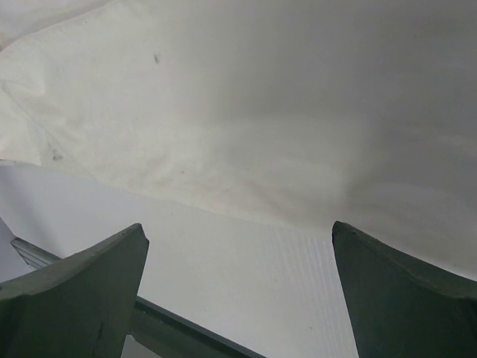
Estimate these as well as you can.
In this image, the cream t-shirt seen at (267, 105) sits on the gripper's right.
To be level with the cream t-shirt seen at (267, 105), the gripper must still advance 4.9 centimetres.
